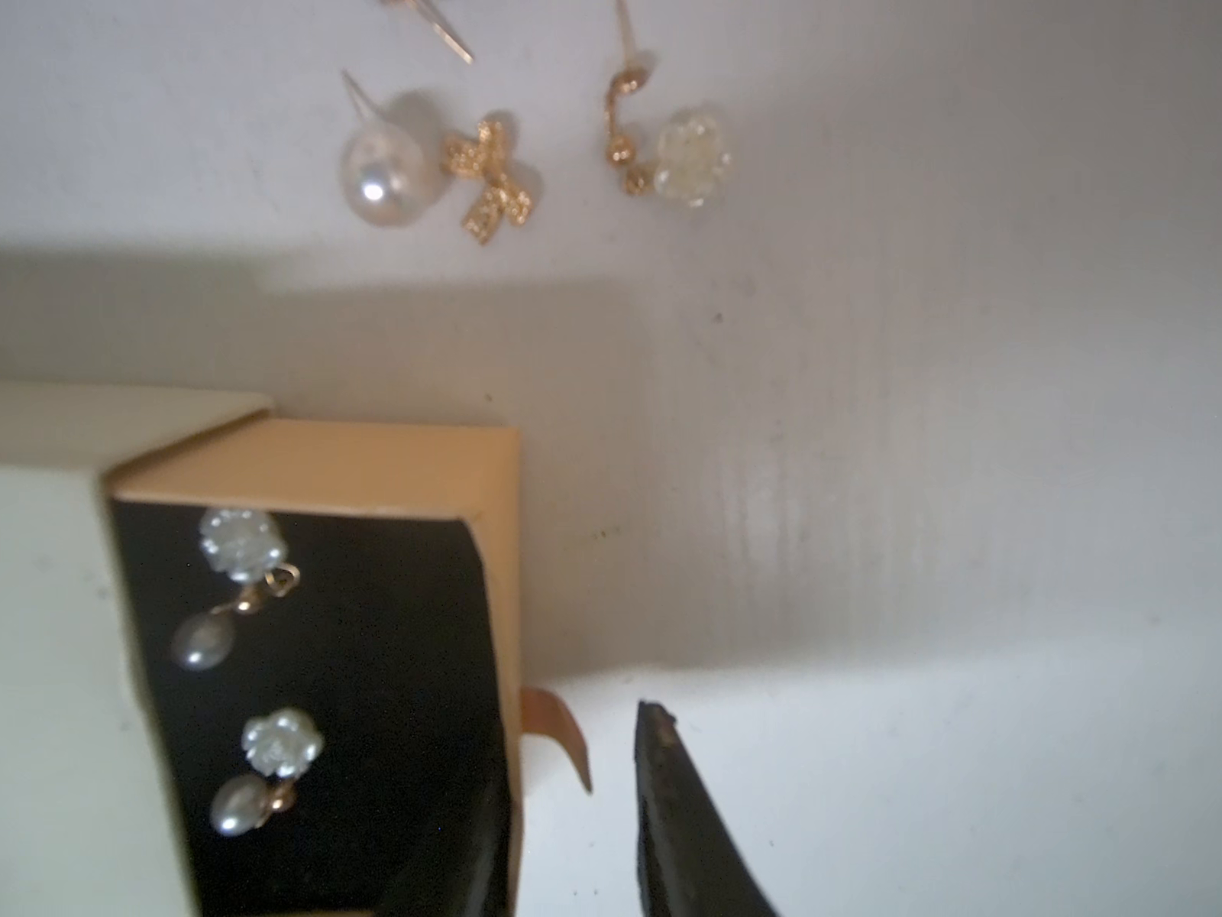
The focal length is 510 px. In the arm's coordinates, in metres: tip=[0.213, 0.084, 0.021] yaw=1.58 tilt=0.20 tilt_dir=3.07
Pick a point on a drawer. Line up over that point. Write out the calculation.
Drawer: at (332, 461)
Where the gripper would land: (561, 685)
Error right in the picture ≈ -0.036 m
Error up in the picture ≈ 0.053 m
Picture right, in the arm's axes = (cos(yaw), sin(yaw)) = (cos(1.58), sin(1.58)) = (-0.009, 1.000)
Picture up, in the arm's axes = (-sin(yaw), cos(yaw)) = (-1.000, -0.009)
Move = error right × picture right + error up × picture up = -0.036 × (-0.009, 1.000) + 0.053 × (-1.000, -0.009) = (-0.053, -0.036) m
Target = tip + move = (0.213, 0.084) + (-0.053, -0.036) = (0.160, 0.048) m
Distance to move = √((-0.053)² + (-0.036)²) = 0.064 m
Lined up before moving (within 0.02 m)? 0.064 ≥ 0.02, so no
